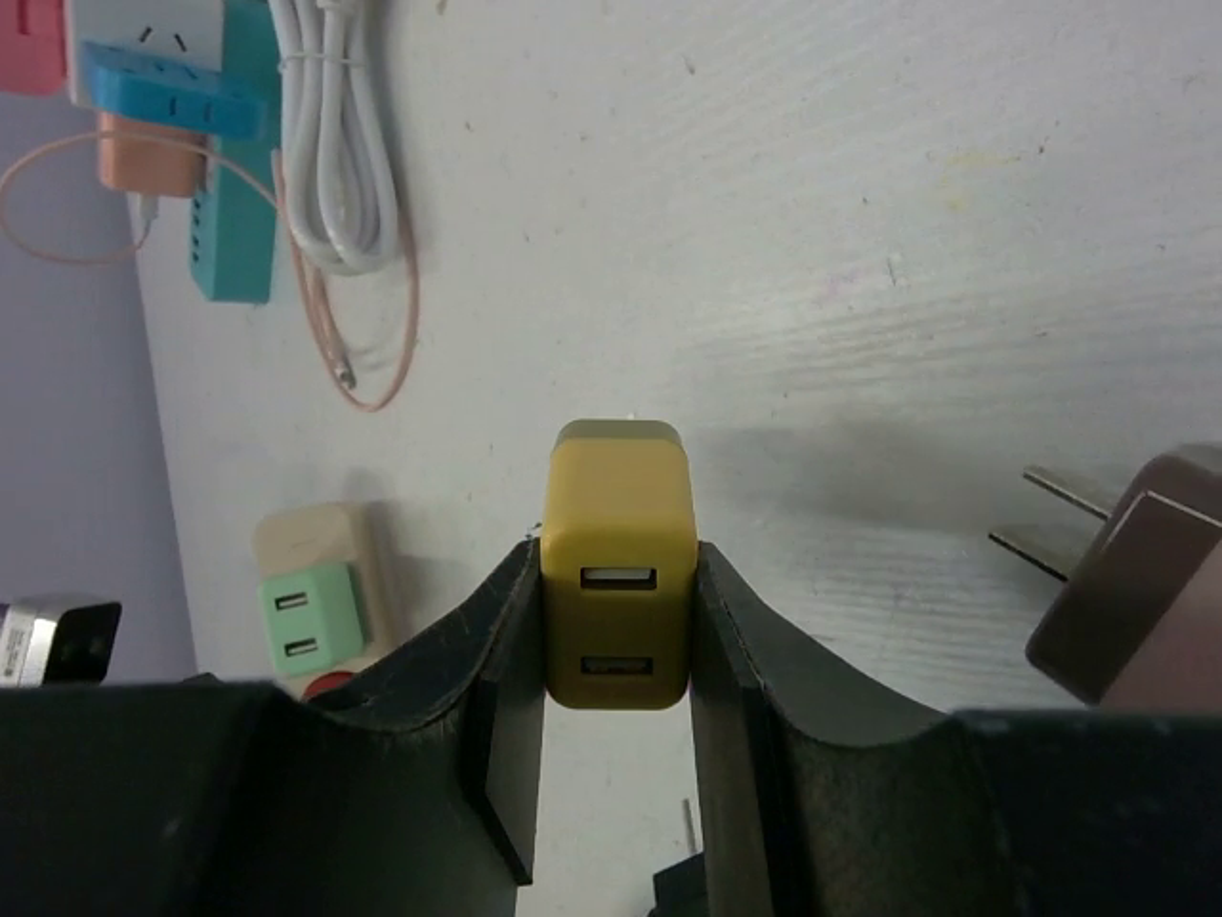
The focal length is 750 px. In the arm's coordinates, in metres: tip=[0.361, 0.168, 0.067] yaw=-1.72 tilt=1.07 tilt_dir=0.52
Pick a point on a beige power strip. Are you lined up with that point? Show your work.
Beige power strip: at (308, 535)
Where the gripper would land if lowered vertically: (792, 524)
Gap right in the picture ~ -0.220 m
Gap up in the picture ~ -0.032 m
Picture right, in the arm's axes = (cos(yaw), sin(yaw)) = (cos(-1.72), sin(-1.72)) = (-0.149, -0.989)
Picture up, in the arm's axes = (-sin(yaw), cos(yaw)) = (0.989, -0.149)
Move = gap right * picture right + gap up * picture up = -0.220 * (-0.149, -0.989) + (-0.032) * (0.989, -0.149) = (0.001, 0.222) m
Goal = tip + move = (0.361, 0.168) + (0.001, 0.222) = (0.362, 0.390) m
Length of the move = sqrt(0.001**2 + 0.222**2) = 0.222 m
Lined up (within 0.02 m)? 0.222 >= 0.02, so no
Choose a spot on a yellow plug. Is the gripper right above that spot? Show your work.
Yellow plug: at (617, 539)
Where the gripper would land if lowered vertically: (792, 524)
Gap right in the picture ~ 0.018 m, ignoring height (the point only appears left of the landing spot because of the viewpoint)
Gap up in the picture ~ 0.010 m
Picture right, in the arm's axes = (cos(yaw), sin(yaw)) = (cos(-1.72), sin(-1.72)) = (-0.149, -0.989)
Picture up, in the arm's axes = (-sin(yaw), cos(yaw)) = (0.989, -0.149)
Move = gap right * picture right + gap up * picture up = 0.018 * (-0.149, -0.989) + 0.010 * (0.989, -0.149) = (0.007, -0.019) m
Goal = tip + move = (0.361, 0.168) + (0.007, -0.019) = (0.368, 0.149) m
Length of the move = sqrt(0.007**2 + (-0.019)**2) = 0.02025 m
Lined up (within 0.02 m)? 0.02025 >= 0.02, so no
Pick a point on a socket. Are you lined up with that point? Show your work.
Socket: at (180, 33)
Where the gripper would land if lowered vertically: (792, 524)
Gap right in the picture ~ -0.285 m
Gap up in the picture ~ 0.189 m
Picture right, in the arm's axes = (cos(yaw), sin(yaw)) = (cos(-1.72), sin(-1.72)) = (-0.149, -0.989)
Picture up, in the arm's axes = (-sin(yaw), cos(yaw)) = (0.989, -0.149)
Move = gap right * picture right + gap up * picture up = -0.285 * (-0.149, -0.989) + 0.189 * (0.989, -0.149) = (0.229, 0.254) m
Goal = tip + move = (0.361, 0.168) + (0.229, 0.254) = (0.590, 0.422) m
Length of the move = sqrt(0.229**2 + 0.254**2) = 0.342 m
Lined up (within 0.02 m)? 0.342 >= 0.02, so no
